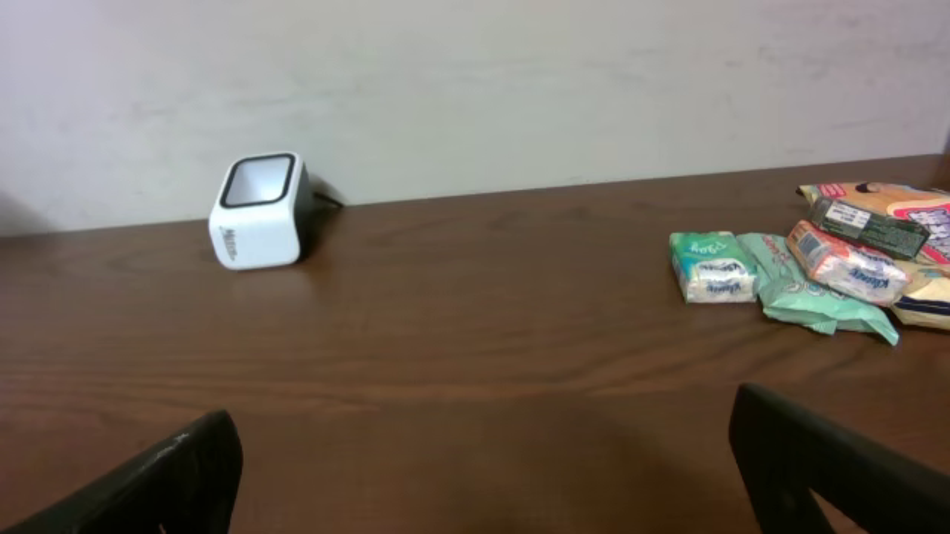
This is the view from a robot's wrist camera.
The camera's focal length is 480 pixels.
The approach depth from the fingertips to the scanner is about 364mm.
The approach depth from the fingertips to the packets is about 266mm.
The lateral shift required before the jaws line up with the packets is 242mm to the right.
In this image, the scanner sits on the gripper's left.
